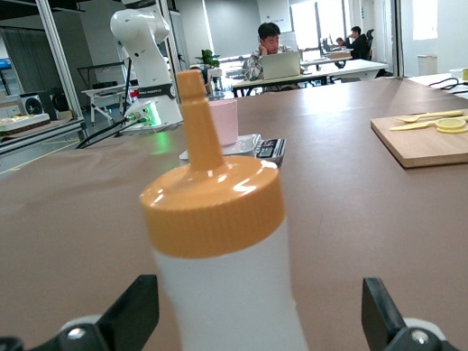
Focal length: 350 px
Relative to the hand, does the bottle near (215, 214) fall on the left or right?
Left
